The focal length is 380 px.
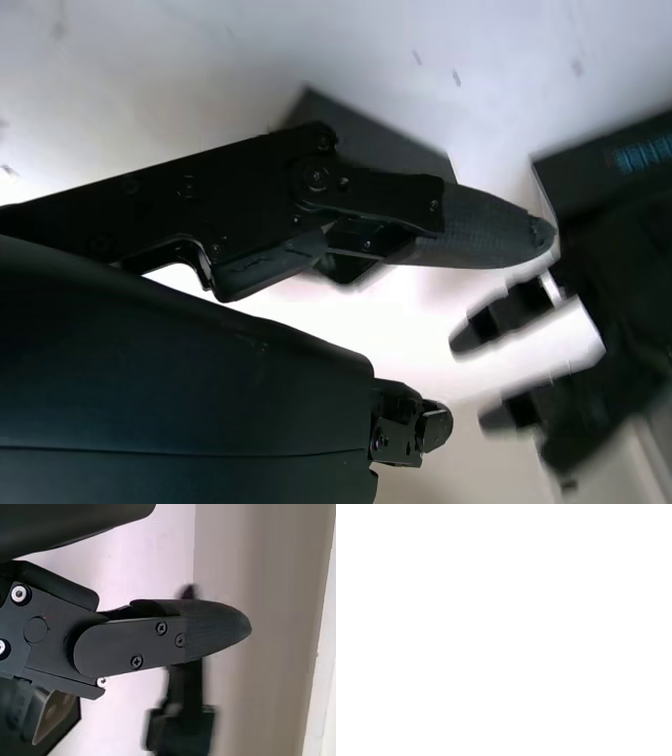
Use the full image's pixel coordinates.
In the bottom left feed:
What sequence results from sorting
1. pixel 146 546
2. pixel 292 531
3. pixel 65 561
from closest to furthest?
pixel 65 561
pixel 146 546
pixel 292 531

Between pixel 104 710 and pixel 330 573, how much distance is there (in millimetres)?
335

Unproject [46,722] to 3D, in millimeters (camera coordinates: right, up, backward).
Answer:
(-63, -48, -196)

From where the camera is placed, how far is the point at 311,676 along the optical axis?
56.8 centimetres

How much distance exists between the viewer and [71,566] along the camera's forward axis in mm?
256

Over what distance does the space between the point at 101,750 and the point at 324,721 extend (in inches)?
13.78

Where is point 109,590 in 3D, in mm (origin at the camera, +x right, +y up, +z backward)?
(-49, 33, -313)

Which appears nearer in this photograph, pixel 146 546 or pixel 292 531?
pixel 146 546

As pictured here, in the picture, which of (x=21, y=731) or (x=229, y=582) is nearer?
(x=21, y=731)

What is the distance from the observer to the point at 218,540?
0.53 metres

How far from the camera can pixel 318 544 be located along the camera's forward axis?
0.51 metres

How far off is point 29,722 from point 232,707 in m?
0.47

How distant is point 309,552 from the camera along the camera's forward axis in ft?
1.69

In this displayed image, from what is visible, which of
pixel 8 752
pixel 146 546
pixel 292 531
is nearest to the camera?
pixel 8 752

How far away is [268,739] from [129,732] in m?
0.29

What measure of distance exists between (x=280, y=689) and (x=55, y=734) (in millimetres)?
440

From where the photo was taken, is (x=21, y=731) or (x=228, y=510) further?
(x=228, y=510)

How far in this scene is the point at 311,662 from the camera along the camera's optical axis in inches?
22.21

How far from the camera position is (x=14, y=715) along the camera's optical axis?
174 millimetres

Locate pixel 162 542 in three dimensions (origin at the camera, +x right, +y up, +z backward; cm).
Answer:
(-0.6, 9.5, -41.0)

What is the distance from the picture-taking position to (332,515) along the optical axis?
0.48 metres

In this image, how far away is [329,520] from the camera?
49.4 cm
